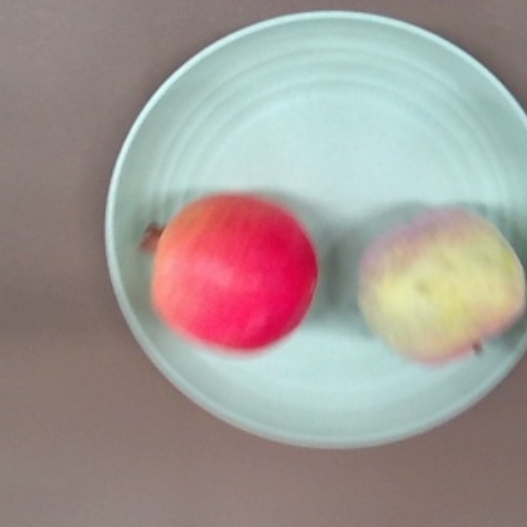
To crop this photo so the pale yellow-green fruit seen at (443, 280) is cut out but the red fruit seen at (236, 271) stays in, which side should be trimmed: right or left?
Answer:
right
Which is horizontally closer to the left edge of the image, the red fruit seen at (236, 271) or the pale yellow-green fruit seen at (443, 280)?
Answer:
the red fruit
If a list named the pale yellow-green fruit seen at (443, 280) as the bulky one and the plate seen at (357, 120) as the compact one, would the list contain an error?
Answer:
yes
